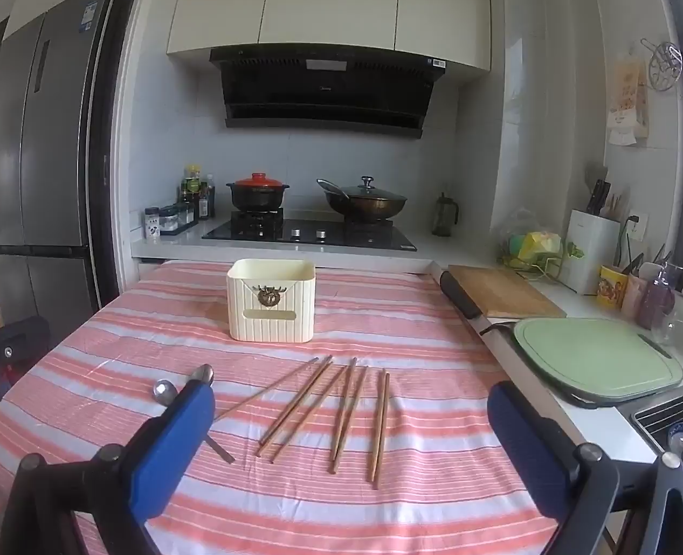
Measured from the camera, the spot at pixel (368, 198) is 113.7 centimetres away.
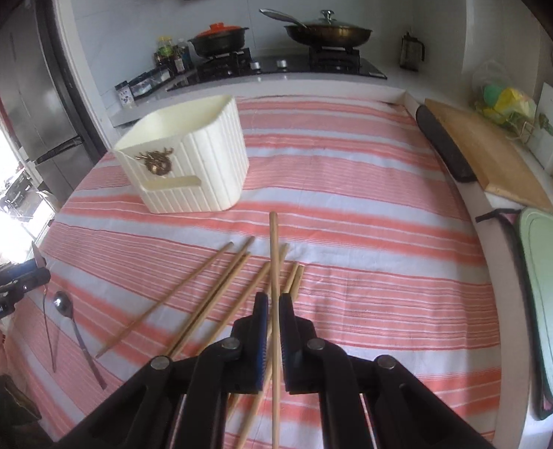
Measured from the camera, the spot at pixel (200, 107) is 30.6 centimetres away.
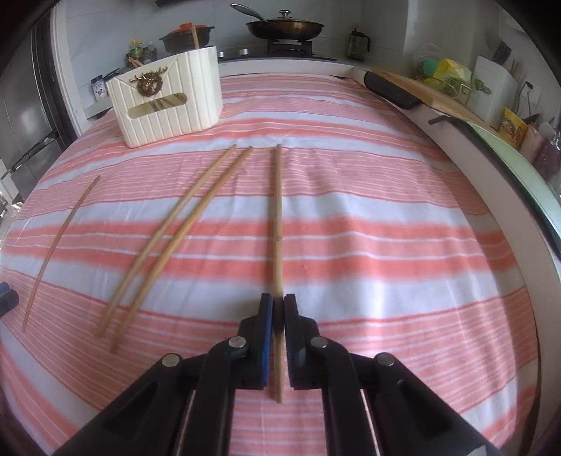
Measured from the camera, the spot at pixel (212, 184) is 19.4 centimetres away.
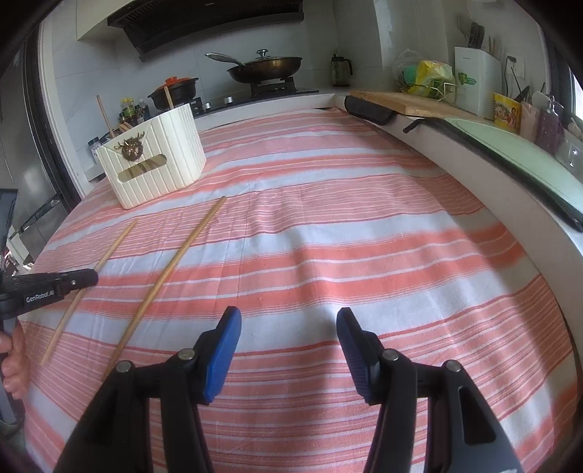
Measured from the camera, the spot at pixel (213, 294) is 16.2 centimetres away.
